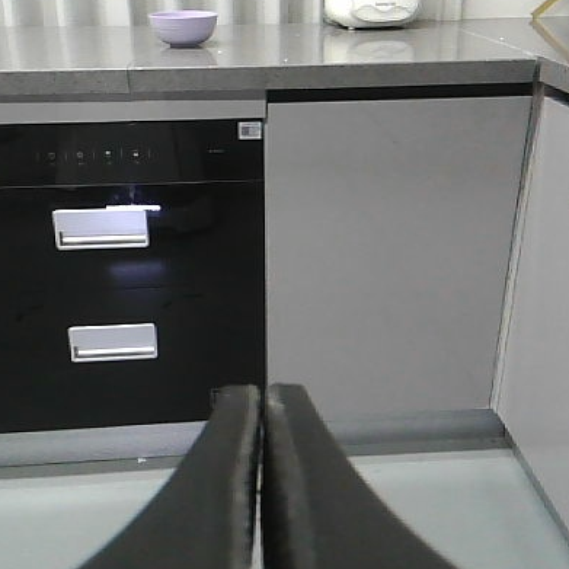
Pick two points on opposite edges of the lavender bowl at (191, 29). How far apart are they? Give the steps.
Actual size ≈ 11.2 cm
Opposite edges: (153, 29), (213, 29)
Apparent size = 213 − 153 = 60 px
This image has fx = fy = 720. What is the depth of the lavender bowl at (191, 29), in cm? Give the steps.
Distance from the camera = focal length × actual size ÷ apparent size = 720 × 11.2 ÷ 60 = 134.4 cm
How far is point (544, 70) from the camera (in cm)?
118.9
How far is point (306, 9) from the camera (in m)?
1.790
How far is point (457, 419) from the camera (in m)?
1.531
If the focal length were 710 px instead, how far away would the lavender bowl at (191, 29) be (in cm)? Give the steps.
Distance from the camera = focal length × actual size ÷ apparent size = 710 × 11.2 ÷ 60 = 132.5 cm
